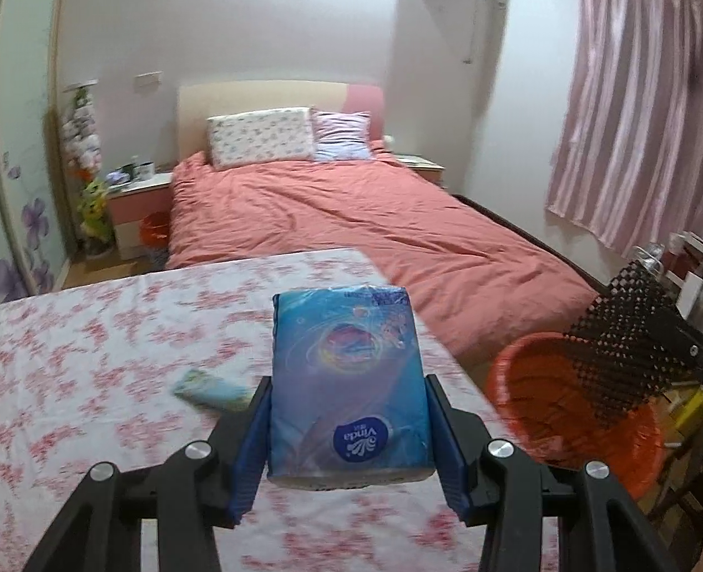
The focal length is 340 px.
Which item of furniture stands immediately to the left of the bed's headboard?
A small bedside cabinet stands to the left of the headboard.
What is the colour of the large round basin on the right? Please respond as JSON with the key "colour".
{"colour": "orange"}
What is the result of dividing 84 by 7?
Twelve.
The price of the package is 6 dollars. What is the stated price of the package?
The stated price of the package is 6 dollars.
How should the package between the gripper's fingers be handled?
Gently, without squeezing it hard.
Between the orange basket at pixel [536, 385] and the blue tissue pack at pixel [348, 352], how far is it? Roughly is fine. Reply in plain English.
The vector from the blue tissue pack at pixel [348, 352] to the orange basket at pixel [536, 385] has a length of 480 millimetres.
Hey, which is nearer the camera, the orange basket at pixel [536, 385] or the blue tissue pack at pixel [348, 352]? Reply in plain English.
Looking at the orange basket at pixel [536, 385] and the blue tissue pack at pixel [348, 352], what sits nearer the lens is the blue tissue pack.
